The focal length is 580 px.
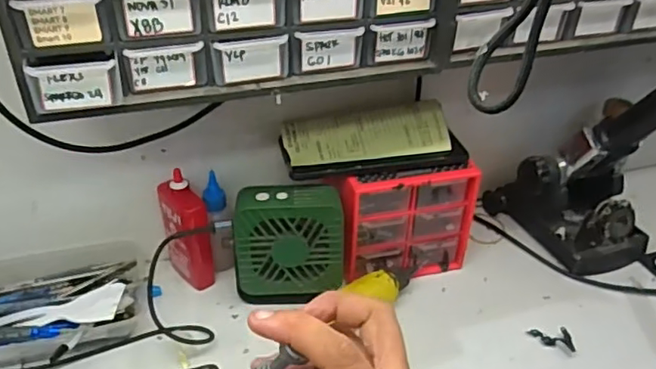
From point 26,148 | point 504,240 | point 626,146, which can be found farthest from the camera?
point 504,240

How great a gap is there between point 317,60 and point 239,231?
17.9 cm

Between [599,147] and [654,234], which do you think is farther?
[654,234]

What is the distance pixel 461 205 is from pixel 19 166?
40.2 cm

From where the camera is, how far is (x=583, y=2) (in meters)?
0.464

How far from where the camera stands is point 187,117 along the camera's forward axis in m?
0.523

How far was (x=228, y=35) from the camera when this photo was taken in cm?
38.3

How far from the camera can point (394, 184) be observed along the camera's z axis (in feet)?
1.710

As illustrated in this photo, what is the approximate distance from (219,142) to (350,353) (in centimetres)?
32.0

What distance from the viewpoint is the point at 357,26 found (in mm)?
410

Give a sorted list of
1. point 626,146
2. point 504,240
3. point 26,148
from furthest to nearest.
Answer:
point 504,240 > point 626,146 > point 26,148

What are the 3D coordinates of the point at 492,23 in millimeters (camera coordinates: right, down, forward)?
(125, -122, 443)

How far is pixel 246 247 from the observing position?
0.520 m

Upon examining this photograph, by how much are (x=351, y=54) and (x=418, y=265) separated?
0.252m

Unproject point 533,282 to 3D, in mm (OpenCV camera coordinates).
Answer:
(208, 99, 589)

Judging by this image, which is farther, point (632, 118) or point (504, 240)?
point (504, 240)

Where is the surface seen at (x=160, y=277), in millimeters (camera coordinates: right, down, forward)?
(-166, 92, 578)

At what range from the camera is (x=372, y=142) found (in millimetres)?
543

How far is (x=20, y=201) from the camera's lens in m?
0.522

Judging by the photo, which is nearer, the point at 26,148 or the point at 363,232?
the point at 26,148

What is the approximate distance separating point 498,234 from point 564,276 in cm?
8.5

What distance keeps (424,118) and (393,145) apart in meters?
0.042

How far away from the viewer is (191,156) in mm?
552
